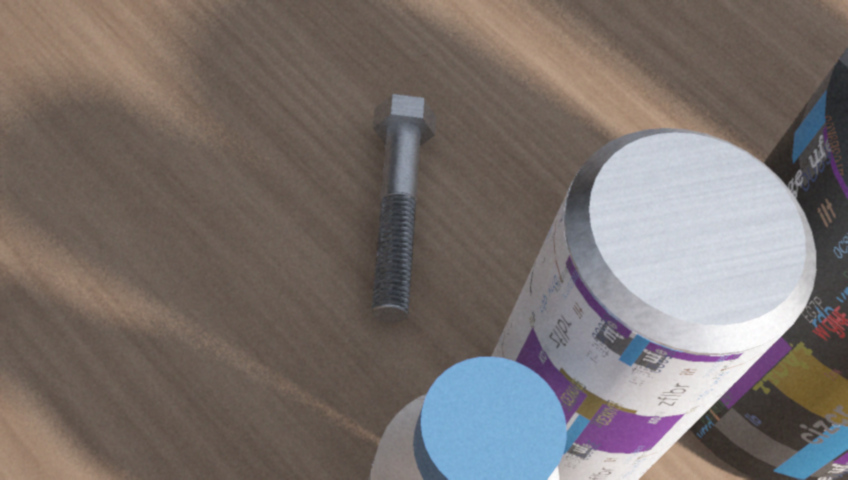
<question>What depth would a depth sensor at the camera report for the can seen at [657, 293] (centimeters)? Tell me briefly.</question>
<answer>Looks like 21.1 centimeters.</answer>
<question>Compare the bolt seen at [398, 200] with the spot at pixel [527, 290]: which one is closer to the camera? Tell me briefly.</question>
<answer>The spot at pixel [527, 290], by the look of it.</answer>
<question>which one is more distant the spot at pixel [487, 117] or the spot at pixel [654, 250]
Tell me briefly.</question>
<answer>That would be the spot at pixel [487, 117].</answer>
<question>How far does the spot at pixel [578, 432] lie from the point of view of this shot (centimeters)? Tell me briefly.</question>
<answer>It's about 25.7 centimeters away.</answer>
